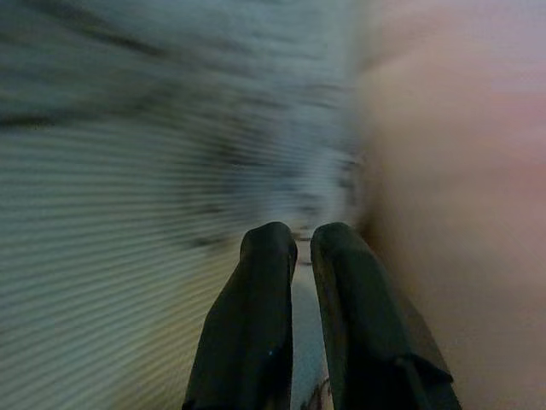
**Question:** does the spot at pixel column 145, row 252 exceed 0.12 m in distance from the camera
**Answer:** No

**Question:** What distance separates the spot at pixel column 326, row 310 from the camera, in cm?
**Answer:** 7.4 cm

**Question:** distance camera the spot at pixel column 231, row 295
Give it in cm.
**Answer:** 6.8 cm

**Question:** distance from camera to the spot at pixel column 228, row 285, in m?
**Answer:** 0.070 m

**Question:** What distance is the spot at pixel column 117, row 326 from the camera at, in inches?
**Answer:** 3.5 in

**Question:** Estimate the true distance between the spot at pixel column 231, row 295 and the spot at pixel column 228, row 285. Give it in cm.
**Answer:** 0.3 cm

